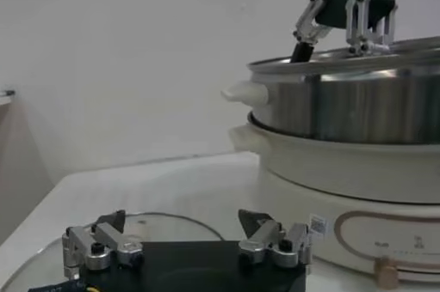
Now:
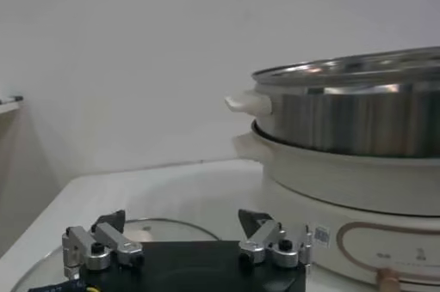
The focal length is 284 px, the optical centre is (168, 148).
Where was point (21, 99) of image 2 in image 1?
[14, 93]
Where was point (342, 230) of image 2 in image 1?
[339, 220]
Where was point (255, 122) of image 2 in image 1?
[251, 113]
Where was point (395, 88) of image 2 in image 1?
[393, 74]
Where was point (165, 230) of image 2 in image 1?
[161, 224]
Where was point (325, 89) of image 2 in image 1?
[322, 76]
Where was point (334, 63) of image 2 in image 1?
[330, 55]
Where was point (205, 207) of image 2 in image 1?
[201, 201]
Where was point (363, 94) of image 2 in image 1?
[360, 80]
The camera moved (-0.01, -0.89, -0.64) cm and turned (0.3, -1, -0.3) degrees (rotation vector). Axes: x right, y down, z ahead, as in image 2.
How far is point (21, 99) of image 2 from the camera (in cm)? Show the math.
Match in image 1: (14, 93)
Lens distortion: small
With the camera's turn undone = (14, 93) rotated by (-0.3, 1, 0.3) degrees = (21, 94)
Shift in y = 94 − 99 = -5 px, too small to triangulate
Depth by eye ≈ 68.4 cm
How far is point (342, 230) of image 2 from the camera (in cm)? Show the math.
Match in image 1: (339, 220)
Lens distortion: small
With the camera's turn undone = (339, 220) rotated by (-0.3, 1, 0.3) degrees = (346, 223)
Shift in y = 223 − 230 = -7 px, too small to triangulate
Depth by eye ≈ 28.0 cm
